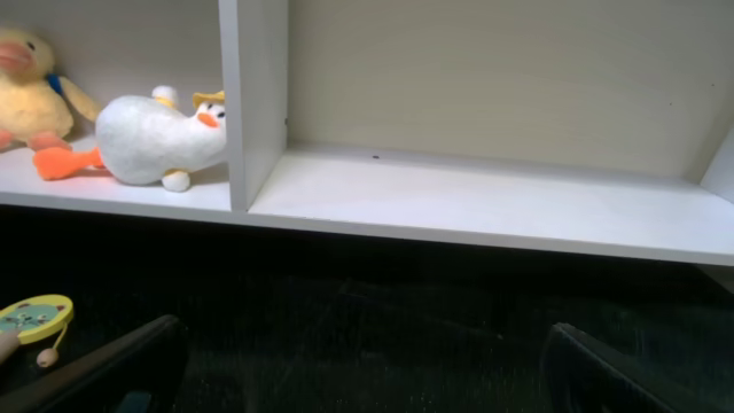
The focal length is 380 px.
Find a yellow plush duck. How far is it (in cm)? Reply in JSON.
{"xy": [32, 98], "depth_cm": 36.0}
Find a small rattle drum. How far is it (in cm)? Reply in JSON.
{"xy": [33, 318], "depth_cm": 28.3}
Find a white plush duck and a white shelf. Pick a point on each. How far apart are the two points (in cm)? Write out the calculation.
White plush duck: at (155, 137), depth ≈ 30.0 cm
White shelf: at (482, 201), depth ≈ 37.2 cm
Difference in the image plane ≈ 28.9 cm
Depth difference = 37.2 - 30.0 = 7.2 cm
Total distance = √(difference in the image plane² + depth difference²) = √(28.9² + 7.2²) = 29.8 cm
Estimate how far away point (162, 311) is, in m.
0.327
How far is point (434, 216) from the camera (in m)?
0.334
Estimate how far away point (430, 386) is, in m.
0.282
